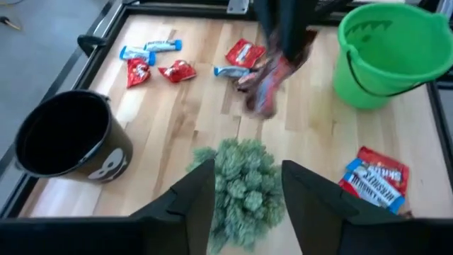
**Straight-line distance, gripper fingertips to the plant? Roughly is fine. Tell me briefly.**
From the end effector fingertips to the plant it is 17 centimeters.

